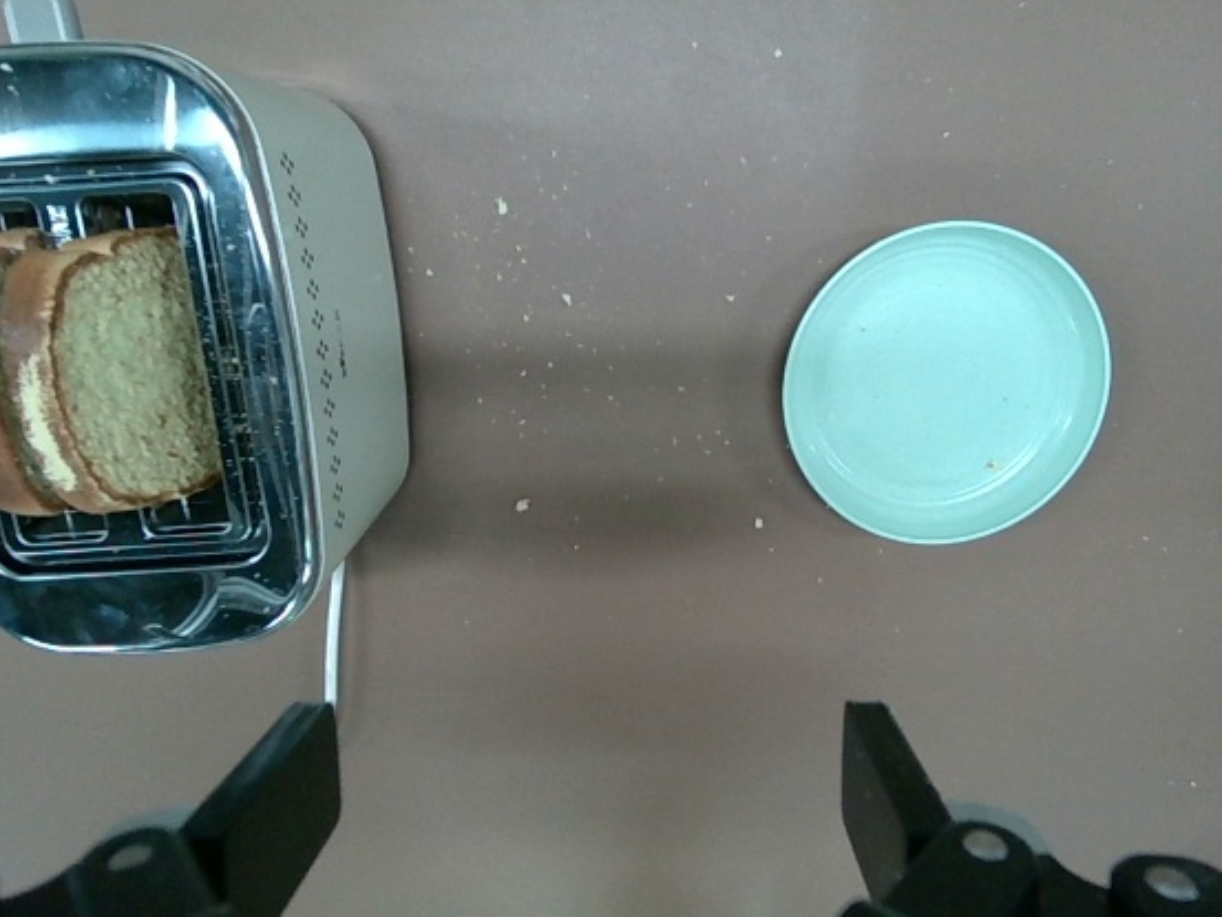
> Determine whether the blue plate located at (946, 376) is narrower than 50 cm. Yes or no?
yes
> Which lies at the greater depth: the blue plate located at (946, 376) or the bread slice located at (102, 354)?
That would be the blue plate.
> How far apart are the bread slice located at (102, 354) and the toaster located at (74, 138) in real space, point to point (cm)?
Around 8.2 cm, point to point.
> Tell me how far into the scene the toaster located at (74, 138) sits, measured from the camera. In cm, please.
It's roughly 31.5 cm from the lens.
